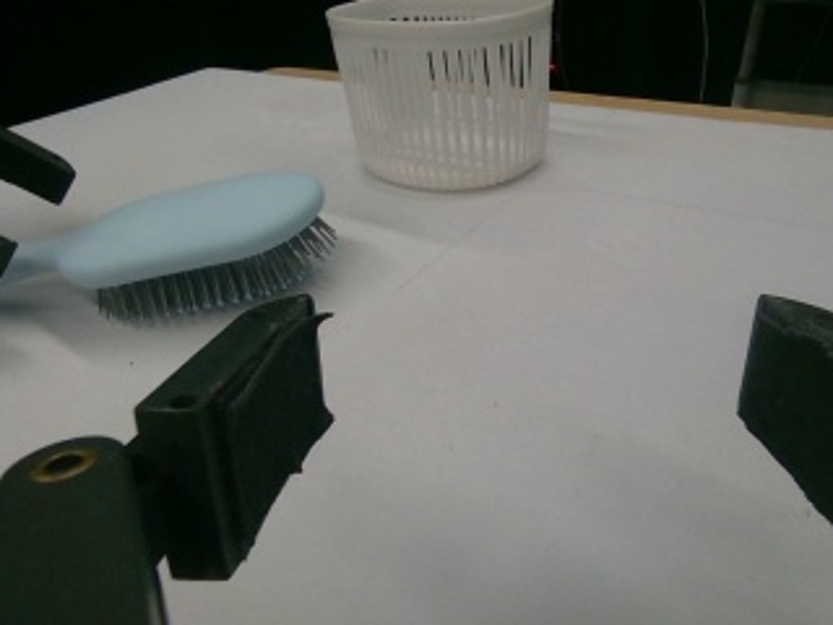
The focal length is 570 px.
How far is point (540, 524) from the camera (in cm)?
15.7
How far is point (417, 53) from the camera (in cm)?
28.6
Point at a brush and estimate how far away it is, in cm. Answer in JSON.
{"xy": [196, 251], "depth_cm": 22.4}
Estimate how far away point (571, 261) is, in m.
0.267
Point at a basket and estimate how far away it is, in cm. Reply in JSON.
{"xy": [443, 61], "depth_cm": 28.6}
